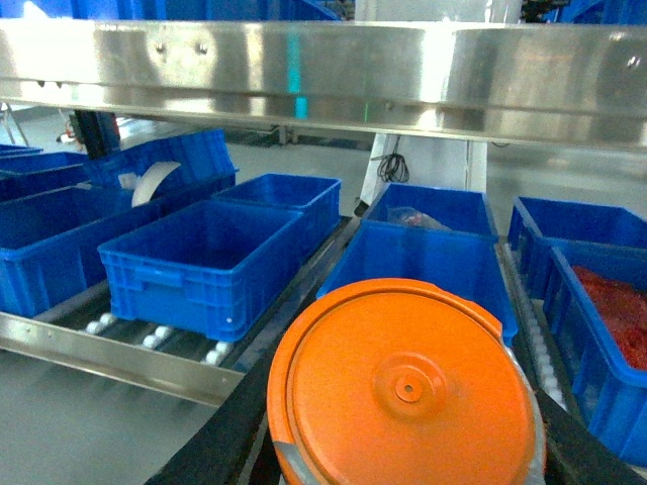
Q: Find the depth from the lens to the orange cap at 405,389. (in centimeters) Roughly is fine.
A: 7
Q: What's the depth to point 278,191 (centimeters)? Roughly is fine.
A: 161
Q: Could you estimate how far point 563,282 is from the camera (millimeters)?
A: 871
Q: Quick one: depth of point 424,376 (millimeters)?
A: 67
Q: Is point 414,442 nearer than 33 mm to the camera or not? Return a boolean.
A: False
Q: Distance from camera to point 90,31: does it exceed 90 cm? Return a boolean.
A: False
